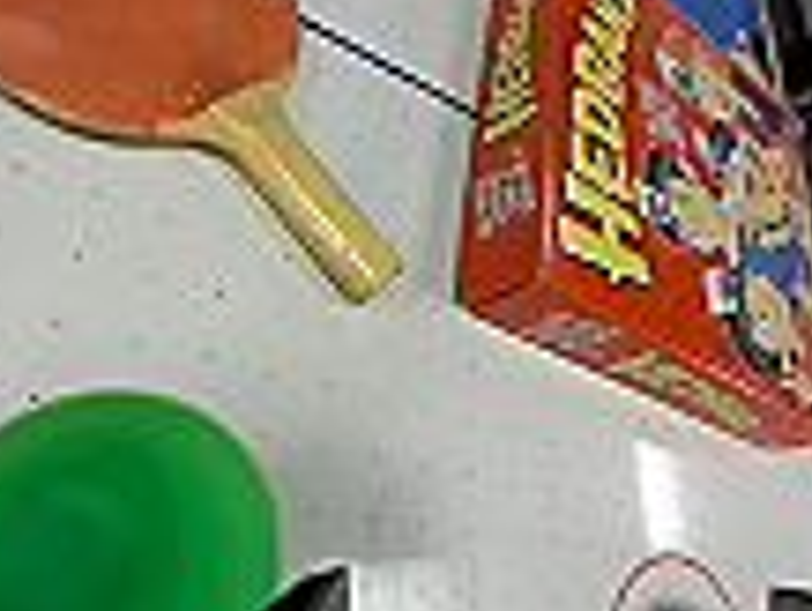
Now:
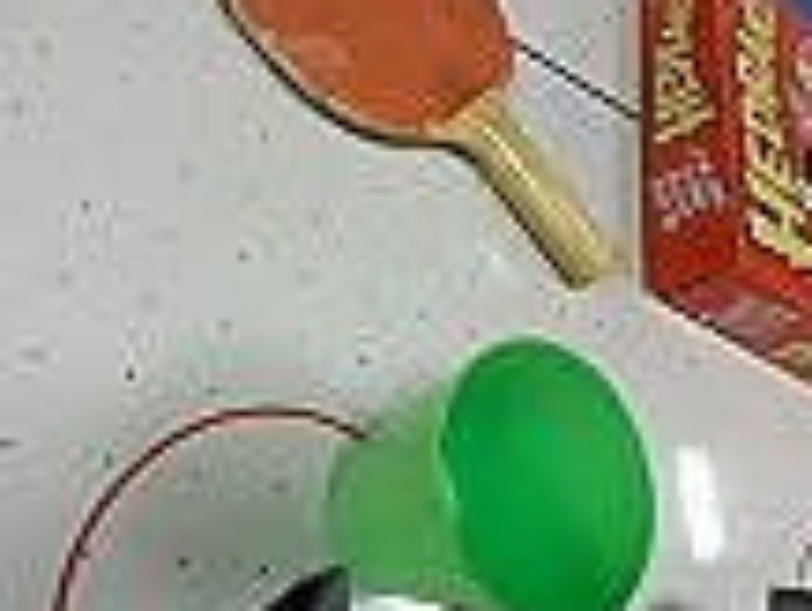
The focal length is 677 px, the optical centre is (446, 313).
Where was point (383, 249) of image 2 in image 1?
[88, 265]
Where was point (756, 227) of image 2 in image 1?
[567, 237]
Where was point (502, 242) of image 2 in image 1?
[266, 252]
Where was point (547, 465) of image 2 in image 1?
[211, 526]
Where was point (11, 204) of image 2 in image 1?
out of view
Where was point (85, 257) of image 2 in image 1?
out of view
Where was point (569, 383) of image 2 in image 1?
[202, 439]
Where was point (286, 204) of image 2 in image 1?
out of view
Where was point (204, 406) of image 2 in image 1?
out of view
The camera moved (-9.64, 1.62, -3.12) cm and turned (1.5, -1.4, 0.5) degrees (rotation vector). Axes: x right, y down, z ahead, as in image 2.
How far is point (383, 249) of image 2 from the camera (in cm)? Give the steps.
In image 1: (88, 265)
Lens distortion: small
Corrected for the turn = (88, 265) rotated by (-1.5, 1.4, -0.5) degrees = (109, 286)
Shift in x = 109 - 383 = -274 px
Pixels from centre = 109 - 446 = -337 px
Depth = (focal length * move right - pixels from centre * move ahead) / shift = (677 * (-9.64) - (-337) * (-3.12)) / (-274) = (-6526.28 - 1051.44) / (-274) = -7577.72 / (-274) = 27.7 cm
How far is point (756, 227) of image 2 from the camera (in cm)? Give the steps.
In image 1: (567, 237)
Lens distortion: small
Corrected for the turn = (567, 237) rotated by (-1.5, 1.4, -0.5) degrees = (583, 253)
Shift in x = 583 - 756 = -173 px
Pixels from centre = 583 - 446 = 137 px
Depth = (focal length * move right - pixels from centre * move ahead) / shift = (677 * (-9.64) - 137 * (-3.12)) / (-173) = (-6526.28 - (-427.44)) / (-173) = -6098.84 / (-173) = 35.3 cm
